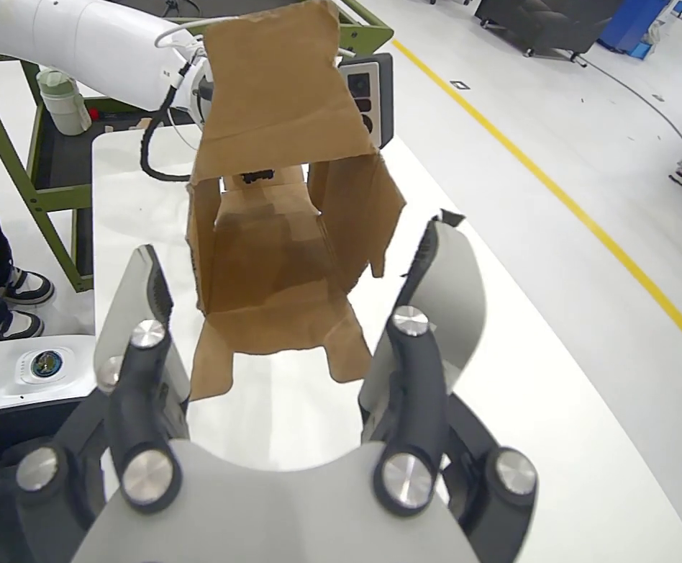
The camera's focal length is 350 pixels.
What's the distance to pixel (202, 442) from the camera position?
35.7 cm or so.

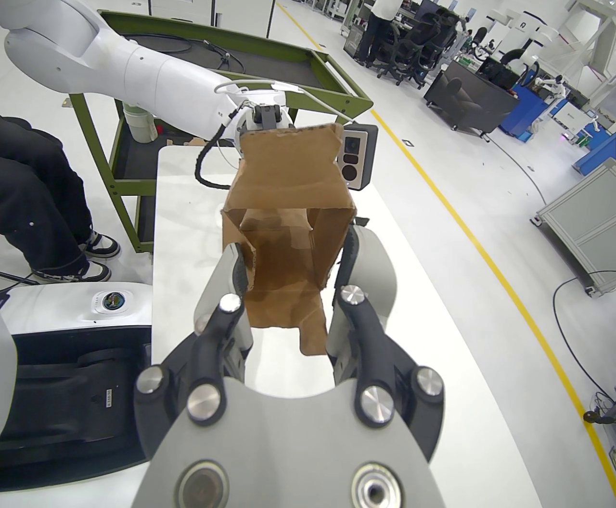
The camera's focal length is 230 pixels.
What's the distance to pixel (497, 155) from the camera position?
317.2 cm or so.

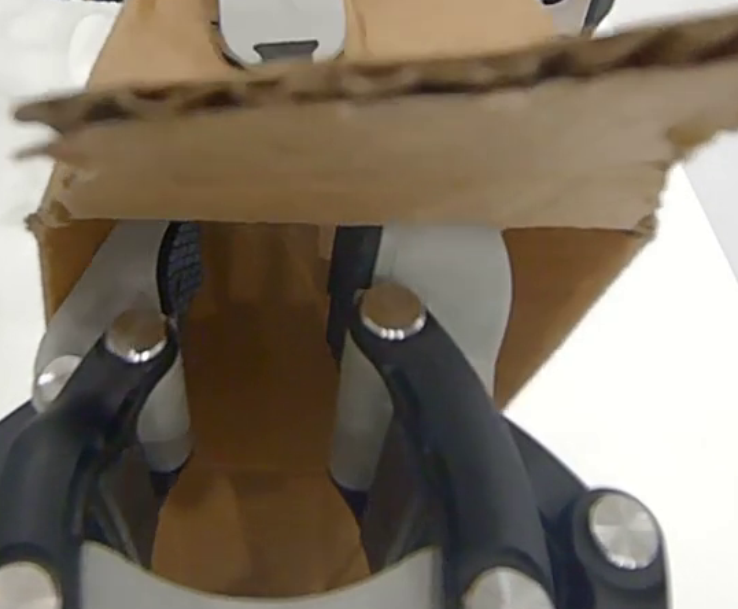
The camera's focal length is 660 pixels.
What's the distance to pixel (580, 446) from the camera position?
46.2 cm or so.

